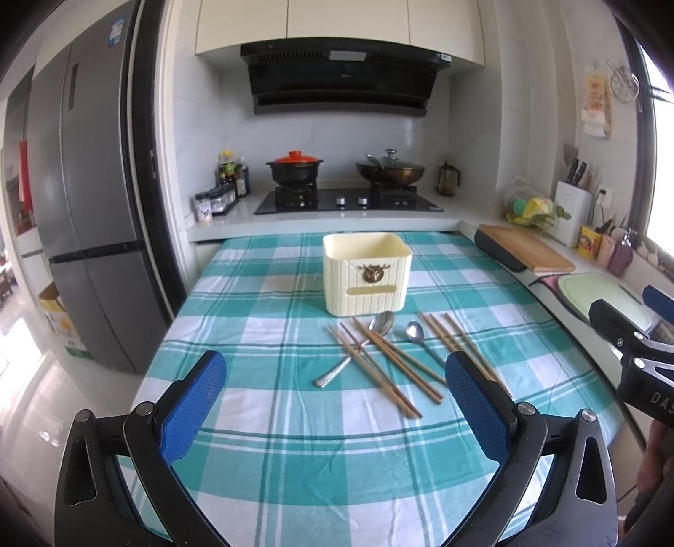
Prompt: Find the distance between point [545, 389] and the camera. (Unit: cm)
Response: Roughly 31 cm

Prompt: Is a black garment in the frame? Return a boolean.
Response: False

Prompt: Point to a lidded wok.
Response: [389, 168]

Prompt: Give me the depth of the red-lidded pot. (Unit: cm)
Response: Roughly 98 cm

Prompt: between the black hood at [343, 76] and point [464, 133] which is further from camera
Response: Point [464, 133]

